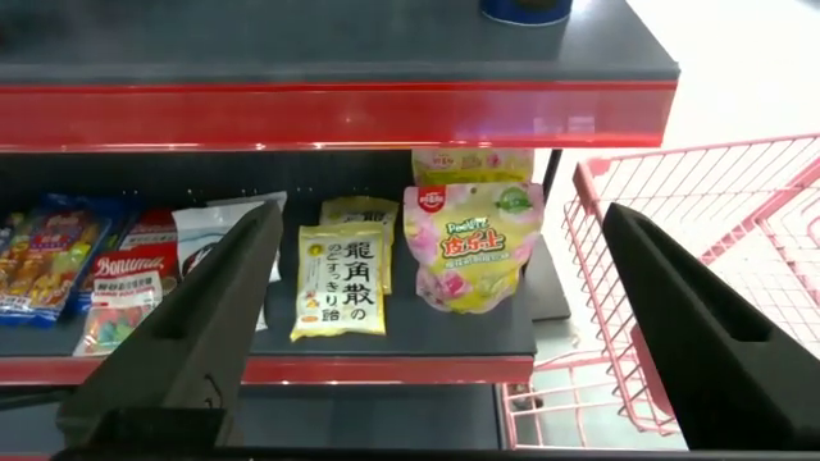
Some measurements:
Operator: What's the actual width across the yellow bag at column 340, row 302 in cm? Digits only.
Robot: 12.6
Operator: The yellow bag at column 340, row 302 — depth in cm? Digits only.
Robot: 60.7
